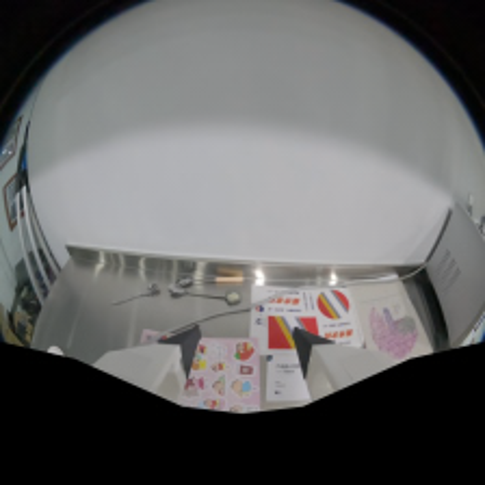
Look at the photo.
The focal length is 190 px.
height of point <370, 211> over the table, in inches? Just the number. 7
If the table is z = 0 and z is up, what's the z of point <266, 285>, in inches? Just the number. 0
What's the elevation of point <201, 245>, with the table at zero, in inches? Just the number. 3
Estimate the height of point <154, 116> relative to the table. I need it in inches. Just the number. 13
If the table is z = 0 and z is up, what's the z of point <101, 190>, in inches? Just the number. 8
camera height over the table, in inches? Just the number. 12
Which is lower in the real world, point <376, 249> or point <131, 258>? point <131, 258>
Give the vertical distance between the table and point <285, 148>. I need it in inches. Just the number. 10
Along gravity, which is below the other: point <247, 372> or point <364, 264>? point <247, 372>
